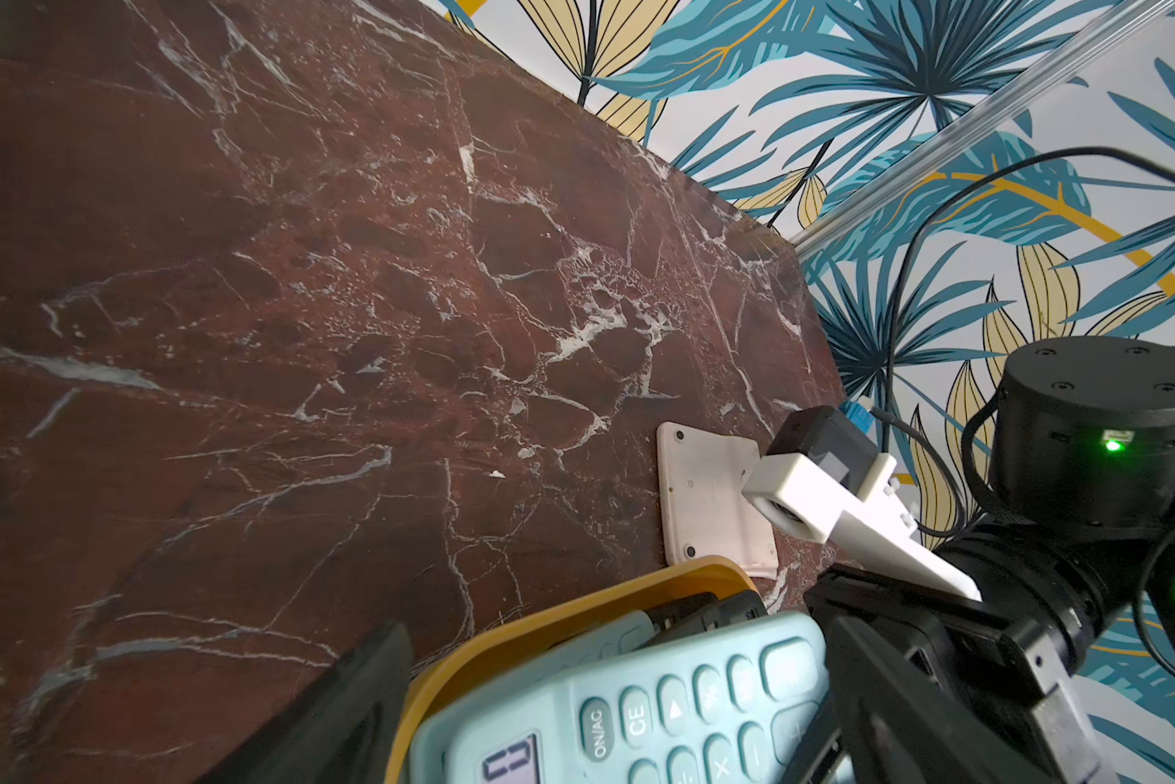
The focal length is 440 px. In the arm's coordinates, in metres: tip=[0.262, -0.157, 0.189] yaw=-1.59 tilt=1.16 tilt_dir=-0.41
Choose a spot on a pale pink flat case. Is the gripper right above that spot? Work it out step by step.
Pale pink flat case: at (711, 501)
Going straight down, the gripper lands at: (374, 658)
Error right in the picture ≈ 0.235 m
Error up in the picture ≈ 0.113 m
Picture right, in the arm's axes = (cos(yaw), sin(yaw)) = (cos(-1.59), sin(-1.59)) = (-0.019, -1.000)
Picture up, in the arm's axes = (-sin(yaw), cos(yaw)) = (1.000, -0.019)
Move = error right × picture right + error up × picture up = 0.235 × (-0.019, -1.000) + 0.113 × (1.000, -0.019) = (0.109, -0.237) m
Target = tip + move = (0.262, -0.157) + (0.109, -0.237) = (0.371, -0.394) m
Length of the move = √(0.109² + (-0.237)²) = 0.261 m
Lined up (within 0.02 m)? 0.261 ≥ 0.02, so no
